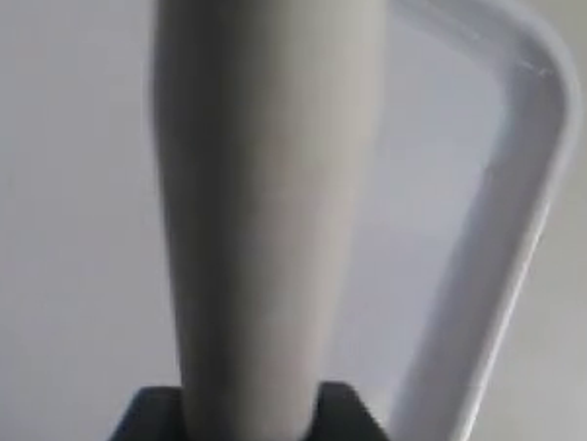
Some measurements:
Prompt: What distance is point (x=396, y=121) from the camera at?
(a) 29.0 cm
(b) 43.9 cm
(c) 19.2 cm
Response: (a) 29.0 cm

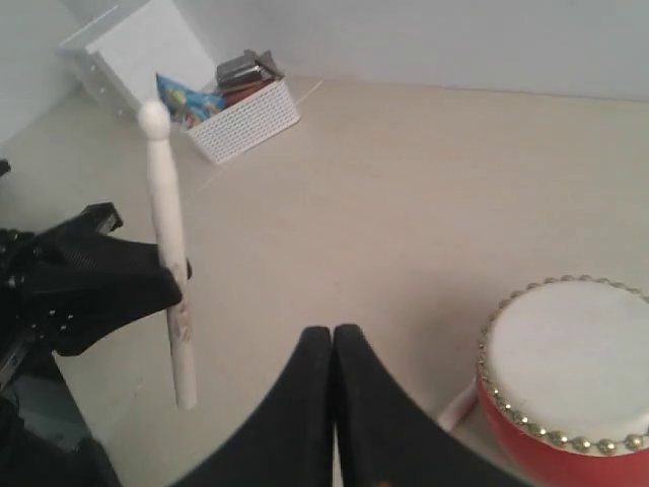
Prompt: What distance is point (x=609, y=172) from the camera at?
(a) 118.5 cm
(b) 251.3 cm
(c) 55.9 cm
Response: (c) 55.9 cm

